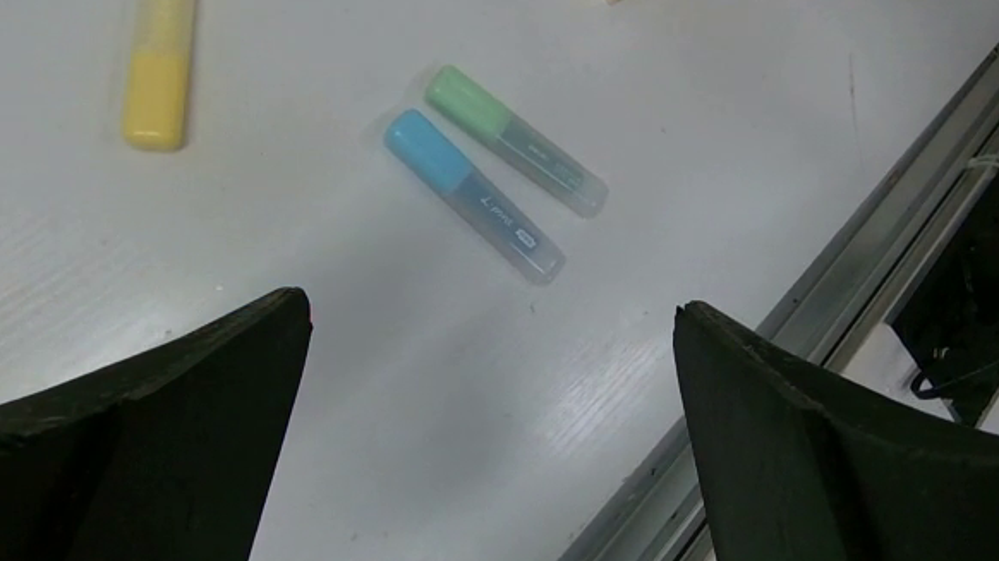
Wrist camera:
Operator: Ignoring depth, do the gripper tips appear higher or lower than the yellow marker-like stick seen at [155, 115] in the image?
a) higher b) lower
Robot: b
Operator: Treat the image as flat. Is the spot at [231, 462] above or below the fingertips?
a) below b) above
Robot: a
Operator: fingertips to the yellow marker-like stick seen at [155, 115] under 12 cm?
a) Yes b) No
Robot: b
